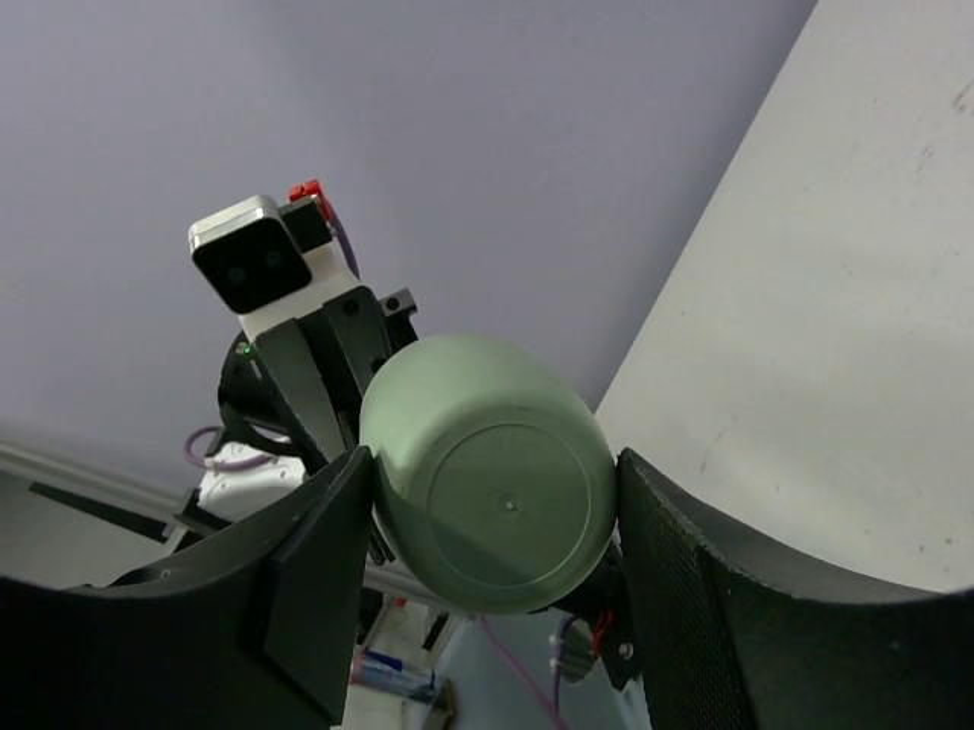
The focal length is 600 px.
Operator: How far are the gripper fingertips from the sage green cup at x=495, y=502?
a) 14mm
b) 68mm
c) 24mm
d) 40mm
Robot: c)
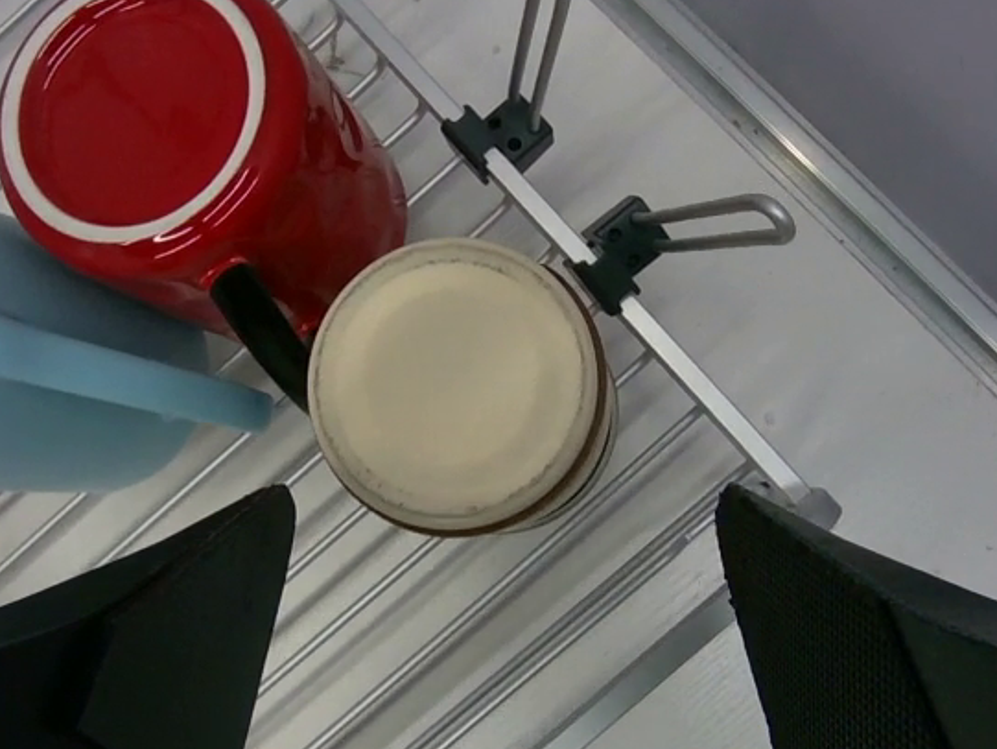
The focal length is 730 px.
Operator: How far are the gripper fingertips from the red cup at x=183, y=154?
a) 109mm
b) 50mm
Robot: a)
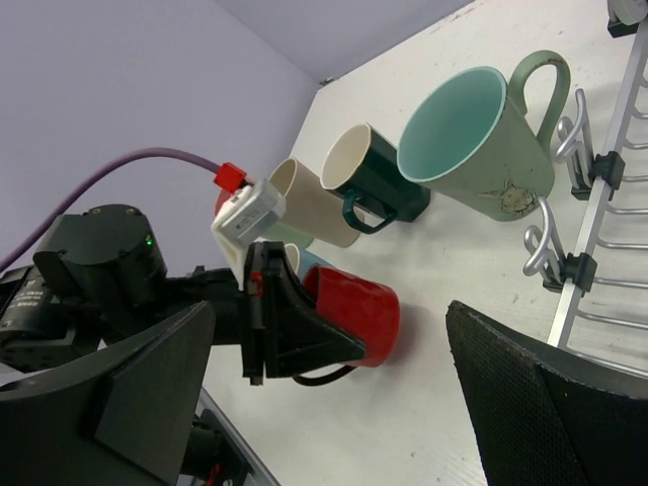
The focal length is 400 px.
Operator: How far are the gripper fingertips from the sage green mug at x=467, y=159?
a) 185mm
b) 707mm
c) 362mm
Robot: a)
